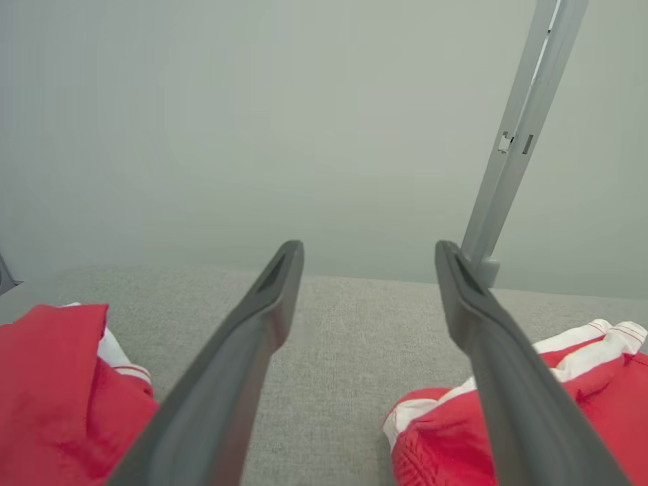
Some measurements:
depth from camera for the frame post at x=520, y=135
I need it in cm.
53.6 cm from the camera.
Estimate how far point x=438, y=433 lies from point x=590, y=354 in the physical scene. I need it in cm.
approx 19.8 cm
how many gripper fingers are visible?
Two gripper fingers are visible.
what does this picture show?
A gripper's view of a grey fabric-like surface with red and white cloth on both sides and a metal post at the back.
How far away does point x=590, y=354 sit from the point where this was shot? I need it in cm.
Roughly 26.6 cm from the viewpoint.
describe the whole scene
Two dark grey gripper fingers reach in from the bottom over a grey, fabric-textured surface. Crumpled red cloth with white parts lies at the left and right. Behind it is a plain pale wall or panel, with a slanted silver metal post on the right.
